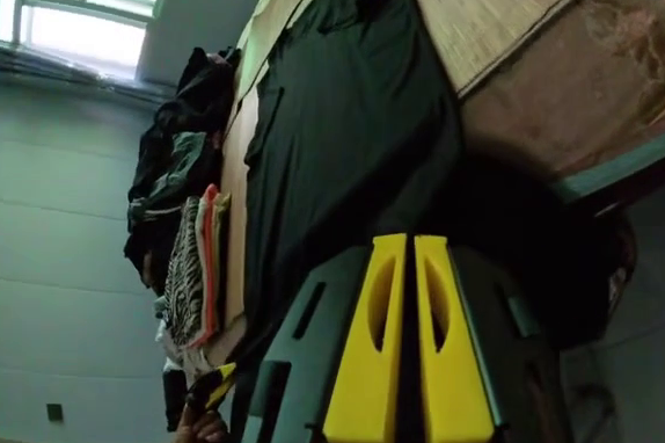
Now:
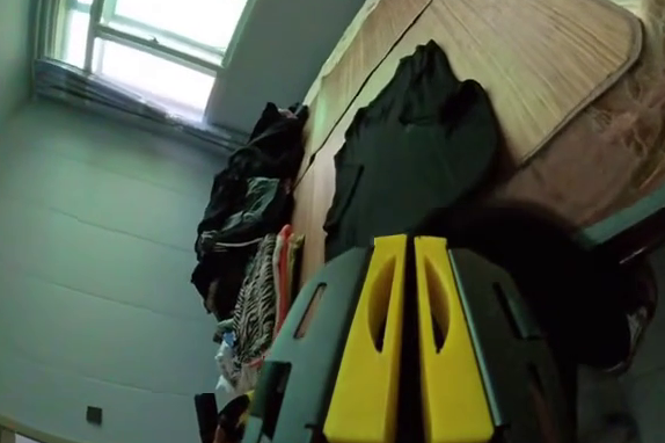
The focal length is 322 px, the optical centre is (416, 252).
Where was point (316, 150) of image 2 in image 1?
[244, 94]
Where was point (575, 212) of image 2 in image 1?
[555, 154]
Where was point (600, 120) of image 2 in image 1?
[601, 17]
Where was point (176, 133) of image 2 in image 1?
[108, 95]
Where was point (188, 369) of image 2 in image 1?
[137, 351]
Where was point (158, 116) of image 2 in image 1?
[88, 79]
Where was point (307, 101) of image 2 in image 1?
[239, 44]
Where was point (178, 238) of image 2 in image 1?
[116, 208]
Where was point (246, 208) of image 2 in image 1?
[171, 169]
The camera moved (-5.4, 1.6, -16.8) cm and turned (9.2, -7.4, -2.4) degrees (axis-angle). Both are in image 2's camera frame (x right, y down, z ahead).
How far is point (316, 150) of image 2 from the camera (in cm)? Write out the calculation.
In image 1: (244, 94)
Lens distortion: too large to triangulate
Depth ≈ 152.7 cm
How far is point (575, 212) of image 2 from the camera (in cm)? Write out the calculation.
In image 1: (555, 154)
Lens distortion: too large to triangulate
Depth ≈ 51.1 cm
